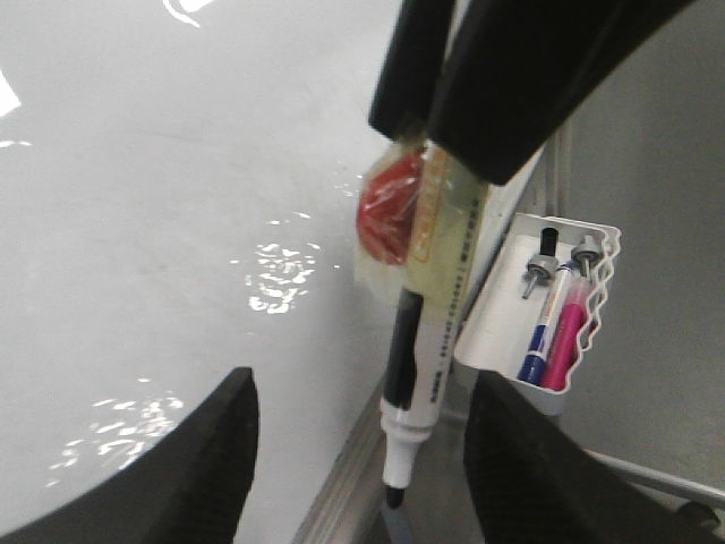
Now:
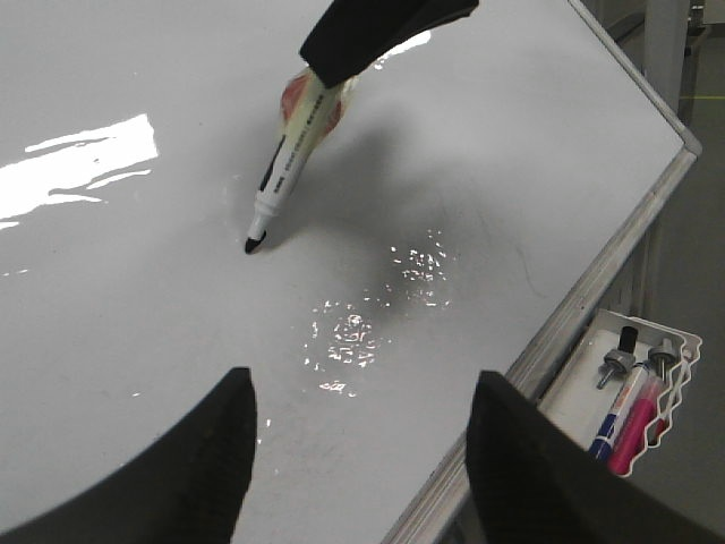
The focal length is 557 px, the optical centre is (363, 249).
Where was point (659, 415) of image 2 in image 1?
[590, 318]
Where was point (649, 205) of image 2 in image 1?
hidden
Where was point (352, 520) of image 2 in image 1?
out of view
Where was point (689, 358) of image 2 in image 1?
[610, 252]
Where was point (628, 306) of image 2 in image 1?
[544, 206]
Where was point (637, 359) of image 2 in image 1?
[560, 262]
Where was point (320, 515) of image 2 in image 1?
out of view
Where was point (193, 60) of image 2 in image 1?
out of view
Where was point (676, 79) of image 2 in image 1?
out of view
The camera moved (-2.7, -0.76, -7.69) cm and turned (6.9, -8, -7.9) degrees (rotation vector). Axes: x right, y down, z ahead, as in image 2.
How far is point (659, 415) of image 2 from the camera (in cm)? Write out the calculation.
Same point in image 1: (590, 318)
Lens distortion: small
Corrected for the turn = (590, 318) rotated by (-6.9, 8, 7.9) degrees = (676, 435)
Disparity in y = 435 - 415 = 20 px
Pixels from centre = 435 - 249 = 186 px
Depth = (focal length * move down - pixels from centre * move ahead) / disparity = (557 * (-0.76) - 186 * (-7.69)) / 20 = (-423.32 - (-1430.34)) / 20 = 1007.02 / 20 = 50.4 cm
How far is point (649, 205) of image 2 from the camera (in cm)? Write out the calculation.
Same point in image 1: hidden, so can't triangulate
Depth by eye ≈ 49.9 cm
